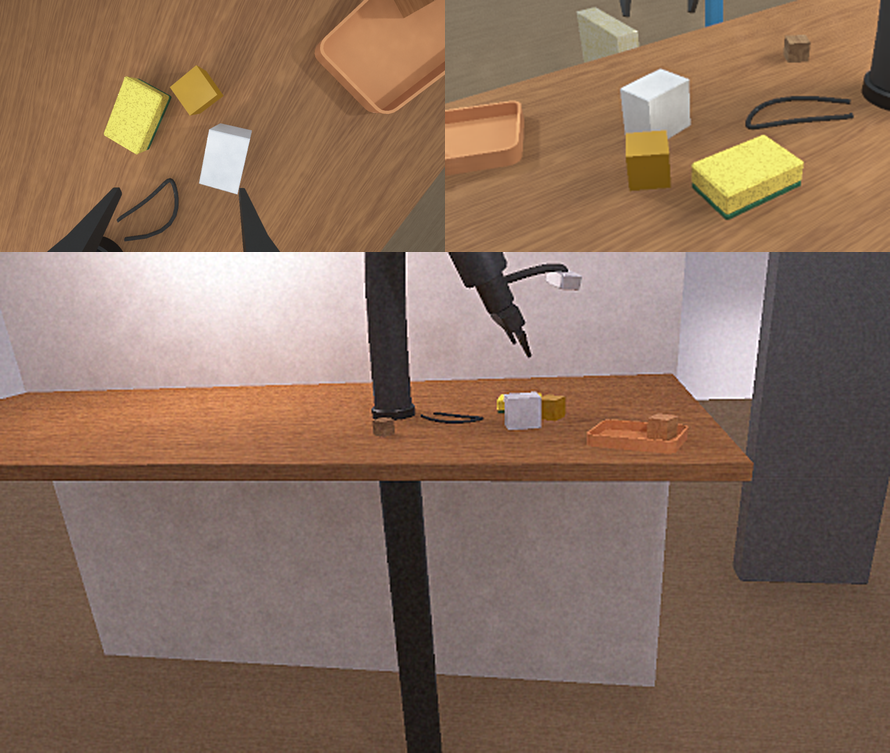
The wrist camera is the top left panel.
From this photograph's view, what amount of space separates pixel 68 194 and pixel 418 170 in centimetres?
48.5

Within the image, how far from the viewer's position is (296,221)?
242 mm

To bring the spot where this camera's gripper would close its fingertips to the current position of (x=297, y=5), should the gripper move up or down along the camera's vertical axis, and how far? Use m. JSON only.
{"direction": "up", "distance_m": 0.175}

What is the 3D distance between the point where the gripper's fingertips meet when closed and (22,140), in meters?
0.365

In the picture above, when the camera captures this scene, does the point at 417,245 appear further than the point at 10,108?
Yes

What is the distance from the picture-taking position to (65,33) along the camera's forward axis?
0.271m

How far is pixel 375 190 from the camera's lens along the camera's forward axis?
0.220 metres

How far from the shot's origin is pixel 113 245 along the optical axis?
0.297m

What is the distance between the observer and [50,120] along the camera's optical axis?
0.296m

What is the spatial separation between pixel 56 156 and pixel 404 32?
1.607ft

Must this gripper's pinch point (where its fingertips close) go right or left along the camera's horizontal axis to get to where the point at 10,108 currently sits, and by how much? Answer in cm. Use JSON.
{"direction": "left", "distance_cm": 32.3}

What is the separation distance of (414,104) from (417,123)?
0.073 ft

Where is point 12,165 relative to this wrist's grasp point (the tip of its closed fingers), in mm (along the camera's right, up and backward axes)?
(-336, -29, -208)

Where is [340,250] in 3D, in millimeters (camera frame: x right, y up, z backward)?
(149, -157, -236)

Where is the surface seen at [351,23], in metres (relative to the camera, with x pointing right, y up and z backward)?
(0.138, 0.110, -0.201)

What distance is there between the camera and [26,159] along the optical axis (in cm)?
31.5

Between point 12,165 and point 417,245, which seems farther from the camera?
point 417,245

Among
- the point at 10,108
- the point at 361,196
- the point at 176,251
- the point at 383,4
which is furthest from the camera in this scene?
the point at 10,108

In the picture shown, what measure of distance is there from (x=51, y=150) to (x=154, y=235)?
0.216 metres

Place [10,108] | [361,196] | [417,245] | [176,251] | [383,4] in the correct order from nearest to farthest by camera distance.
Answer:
[383,4] → [361,196] → [176,251] → [10,108] → [417,245]

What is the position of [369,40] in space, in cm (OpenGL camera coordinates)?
(15.7, 9.1, -20.0)

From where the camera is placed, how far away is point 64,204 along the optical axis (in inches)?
12.28

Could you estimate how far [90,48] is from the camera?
0.267m

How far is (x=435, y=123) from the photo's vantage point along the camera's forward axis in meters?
0.200

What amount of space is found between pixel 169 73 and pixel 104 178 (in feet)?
0.630

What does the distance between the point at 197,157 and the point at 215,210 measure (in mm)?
79
